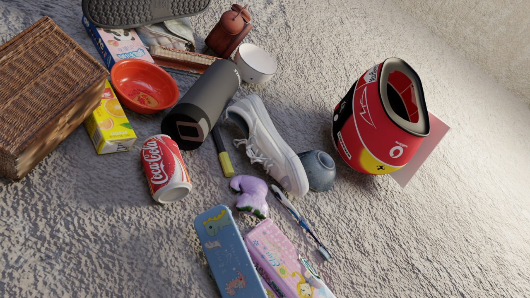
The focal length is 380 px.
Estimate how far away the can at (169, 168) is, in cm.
63.0
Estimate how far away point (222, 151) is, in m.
0.756
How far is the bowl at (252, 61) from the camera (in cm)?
97.6
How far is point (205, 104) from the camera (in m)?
0.737
